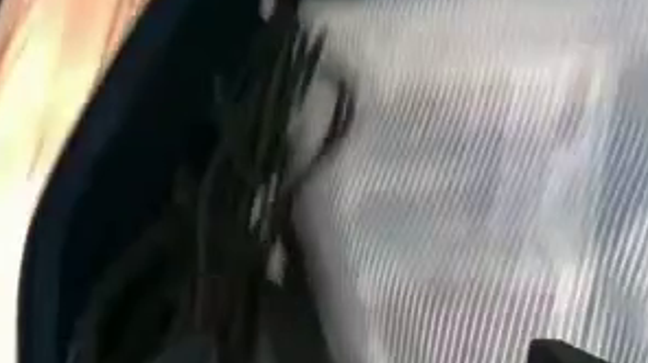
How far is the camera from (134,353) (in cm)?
30.3

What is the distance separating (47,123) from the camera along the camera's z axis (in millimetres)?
517

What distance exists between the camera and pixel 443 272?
0.818ft

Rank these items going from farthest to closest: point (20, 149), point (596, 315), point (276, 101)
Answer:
point (20, 149), point (276, 101), point (596, 315)

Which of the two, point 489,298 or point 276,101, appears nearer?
point 489,298

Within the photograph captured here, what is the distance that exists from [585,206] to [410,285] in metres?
0.07

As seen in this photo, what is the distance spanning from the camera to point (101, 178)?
0.31 m

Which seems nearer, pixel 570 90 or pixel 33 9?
pixel 570 90

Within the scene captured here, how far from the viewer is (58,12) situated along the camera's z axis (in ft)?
1.85

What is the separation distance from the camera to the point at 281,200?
0.29m

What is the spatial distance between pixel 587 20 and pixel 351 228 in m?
0.12

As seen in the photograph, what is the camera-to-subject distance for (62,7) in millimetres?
563

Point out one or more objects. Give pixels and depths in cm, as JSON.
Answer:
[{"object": "pouch", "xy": [581, 206], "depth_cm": 23.7}]

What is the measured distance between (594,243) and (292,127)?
13.4 cm

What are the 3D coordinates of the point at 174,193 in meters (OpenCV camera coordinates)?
(-0.069, 0.006, 0.324)

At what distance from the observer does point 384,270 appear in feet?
0.86

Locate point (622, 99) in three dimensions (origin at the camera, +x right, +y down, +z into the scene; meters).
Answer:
(0.101, -0.027, 0.246)
